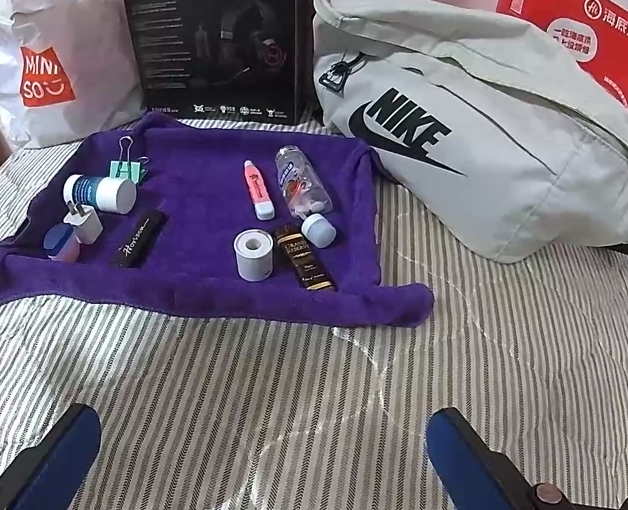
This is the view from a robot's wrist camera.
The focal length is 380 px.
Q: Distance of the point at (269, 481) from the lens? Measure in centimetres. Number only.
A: 20.9
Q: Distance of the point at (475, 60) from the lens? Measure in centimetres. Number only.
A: 30.4
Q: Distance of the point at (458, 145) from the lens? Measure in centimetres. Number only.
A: 31.0
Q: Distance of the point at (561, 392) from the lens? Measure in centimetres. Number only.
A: 26.0
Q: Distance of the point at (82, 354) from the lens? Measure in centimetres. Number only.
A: 25.6
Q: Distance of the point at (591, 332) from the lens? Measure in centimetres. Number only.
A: 30.0
